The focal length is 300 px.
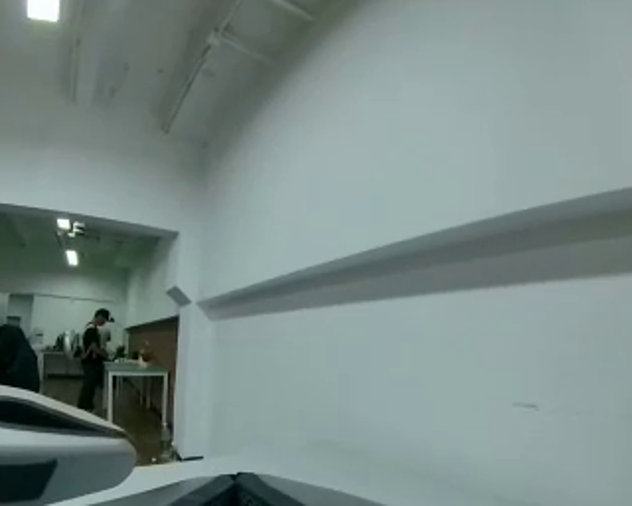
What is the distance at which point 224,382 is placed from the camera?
85.95 inches

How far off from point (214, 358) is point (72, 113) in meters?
2.717

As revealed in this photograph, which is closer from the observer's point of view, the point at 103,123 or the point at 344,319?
the point at 344,319

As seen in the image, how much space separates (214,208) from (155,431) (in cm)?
300.2

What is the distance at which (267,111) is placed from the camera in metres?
2.065

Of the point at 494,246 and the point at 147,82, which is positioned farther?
the point at 147,82

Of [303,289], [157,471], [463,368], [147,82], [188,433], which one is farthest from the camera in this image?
[147,82]

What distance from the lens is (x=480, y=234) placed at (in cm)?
93.5

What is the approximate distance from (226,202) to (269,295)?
914 mm

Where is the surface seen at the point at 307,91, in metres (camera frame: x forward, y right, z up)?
(1.714, -0.022, 0.932)

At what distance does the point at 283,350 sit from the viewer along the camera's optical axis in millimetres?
1663

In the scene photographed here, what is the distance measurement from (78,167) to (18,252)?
13.139 ft

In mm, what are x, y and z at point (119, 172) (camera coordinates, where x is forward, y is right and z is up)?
(2397, -1746, 831)

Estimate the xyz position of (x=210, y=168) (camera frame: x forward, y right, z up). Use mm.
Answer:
(2845, -1002, 861)

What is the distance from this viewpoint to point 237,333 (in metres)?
2.141

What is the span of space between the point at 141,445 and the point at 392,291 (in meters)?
3.269

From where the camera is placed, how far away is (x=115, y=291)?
4.815m

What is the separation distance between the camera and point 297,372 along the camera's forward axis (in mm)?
1526

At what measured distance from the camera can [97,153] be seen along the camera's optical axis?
2293 millimetres

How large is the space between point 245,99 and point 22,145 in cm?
198.0

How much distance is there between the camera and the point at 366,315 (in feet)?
4.195

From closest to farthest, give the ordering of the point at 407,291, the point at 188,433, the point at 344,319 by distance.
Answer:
the point at 407,291
the point at 344,319
the point at 188,433

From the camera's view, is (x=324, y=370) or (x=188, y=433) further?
(x=188, y=433)
